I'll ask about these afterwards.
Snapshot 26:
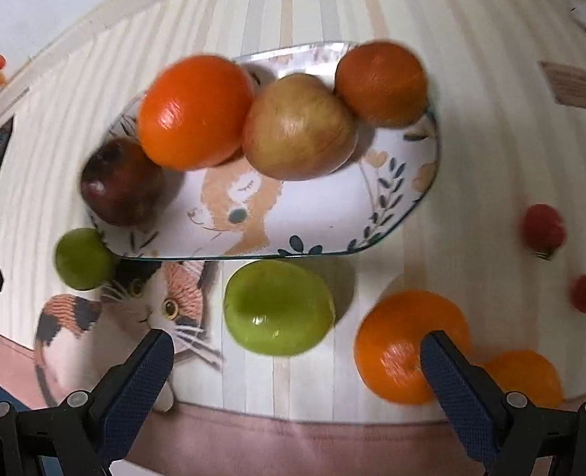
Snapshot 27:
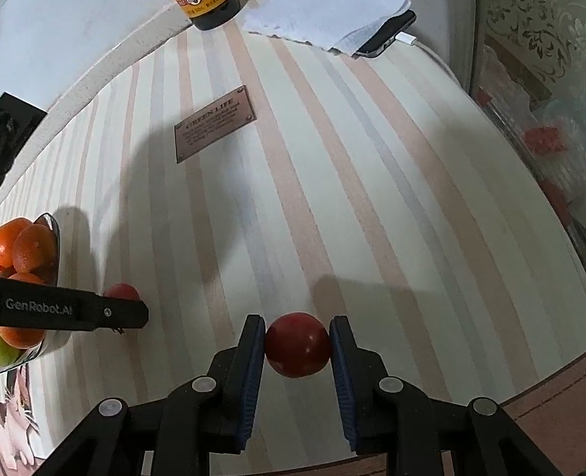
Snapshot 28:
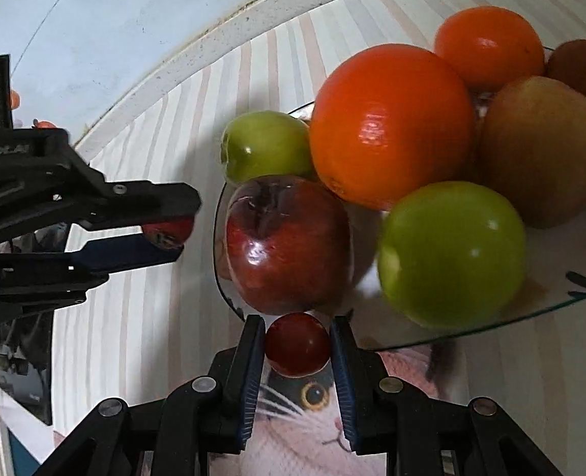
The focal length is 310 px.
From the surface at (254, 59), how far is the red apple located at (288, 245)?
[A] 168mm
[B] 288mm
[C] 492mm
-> [B] 288mm
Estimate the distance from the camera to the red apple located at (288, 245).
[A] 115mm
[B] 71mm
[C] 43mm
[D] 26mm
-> [A] 115mm
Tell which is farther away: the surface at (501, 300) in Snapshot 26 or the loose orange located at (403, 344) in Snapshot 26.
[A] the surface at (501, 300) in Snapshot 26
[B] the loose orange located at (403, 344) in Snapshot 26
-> [A] the surface at (501, 300) in Snapshot 26
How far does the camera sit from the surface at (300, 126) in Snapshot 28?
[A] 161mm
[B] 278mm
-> [A] 161mm
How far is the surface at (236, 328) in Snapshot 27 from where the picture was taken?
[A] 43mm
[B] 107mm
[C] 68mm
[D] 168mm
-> [D] 168mm
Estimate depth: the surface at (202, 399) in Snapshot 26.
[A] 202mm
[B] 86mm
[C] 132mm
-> [A] 202mm
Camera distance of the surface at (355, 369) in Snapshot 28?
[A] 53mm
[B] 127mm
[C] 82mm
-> [C] 82mm
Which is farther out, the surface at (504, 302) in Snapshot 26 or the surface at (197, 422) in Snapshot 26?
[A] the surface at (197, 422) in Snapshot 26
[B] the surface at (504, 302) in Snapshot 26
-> [A] the surface at (197, 422) in Snapshot 26
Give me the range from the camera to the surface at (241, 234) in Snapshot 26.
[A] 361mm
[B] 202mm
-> [B] 202mm
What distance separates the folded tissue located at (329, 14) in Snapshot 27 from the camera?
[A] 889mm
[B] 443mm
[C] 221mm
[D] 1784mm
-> [C] 221mm
